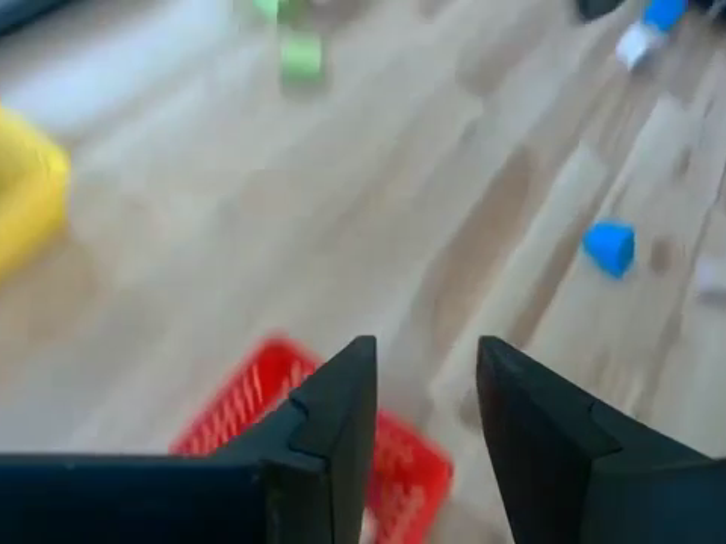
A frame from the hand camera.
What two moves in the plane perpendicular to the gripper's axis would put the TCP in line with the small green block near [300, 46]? Go 3.2in to the left and 3.7in up.
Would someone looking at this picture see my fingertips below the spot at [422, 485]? No.
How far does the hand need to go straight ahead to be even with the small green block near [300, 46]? Still 12.7in.
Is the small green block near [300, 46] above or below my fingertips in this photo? The small green block near [300, 46] appears above the fingertips in the photo.
